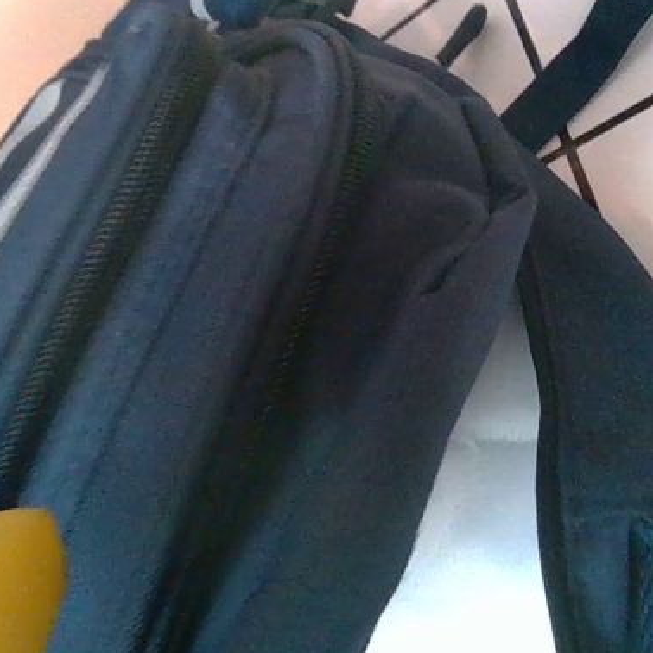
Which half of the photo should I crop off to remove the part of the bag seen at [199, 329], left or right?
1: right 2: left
2
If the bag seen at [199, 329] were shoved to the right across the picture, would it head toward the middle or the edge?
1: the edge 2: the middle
2
